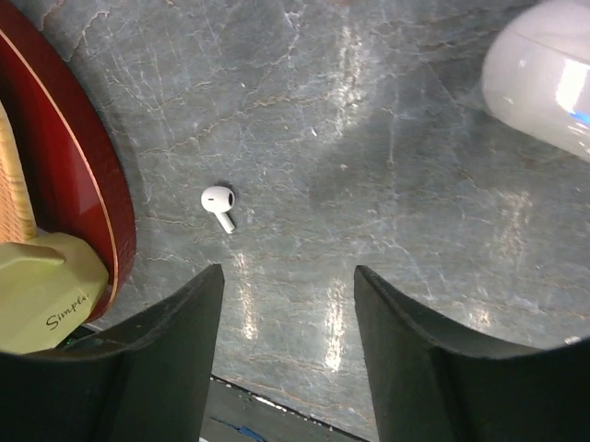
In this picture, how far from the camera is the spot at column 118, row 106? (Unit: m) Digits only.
0.214

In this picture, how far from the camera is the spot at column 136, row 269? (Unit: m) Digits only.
0.291

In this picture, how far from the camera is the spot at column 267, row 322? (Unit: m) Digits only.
0.253

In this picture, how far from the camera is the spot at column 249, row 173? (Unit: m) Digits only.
0.198

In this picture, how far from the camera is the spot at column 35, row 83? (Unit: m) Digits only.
0.226

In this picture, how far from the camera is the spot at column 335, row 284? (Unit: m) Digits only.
0.211

